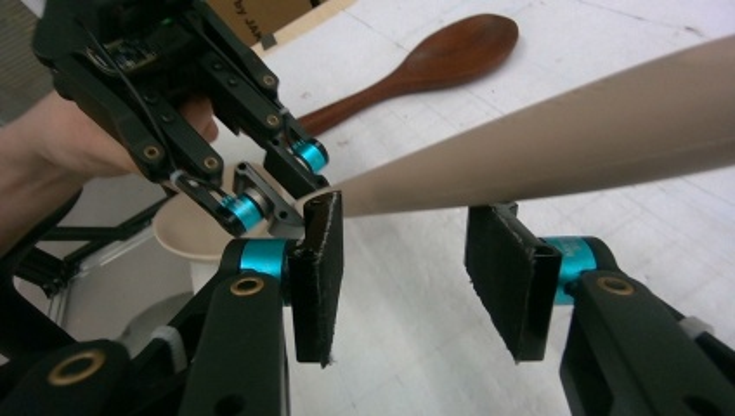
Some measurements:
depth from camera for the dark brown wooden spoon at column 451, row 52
The depth at the dark brown wooden spoon at column 451, row 52 is 0.313 m.
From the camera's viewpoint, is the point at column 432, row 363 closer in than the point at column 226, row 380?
no
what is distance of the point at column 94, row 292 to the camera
From the lens, the point at column 94, row 292 is about 1.360 m away.
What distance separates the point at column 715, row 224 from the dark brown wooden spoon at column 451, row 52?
The direct distance between the point at column 715, row 224 and the dark brown wooden spoon at column 451, row 52 works out to 0.216 m.
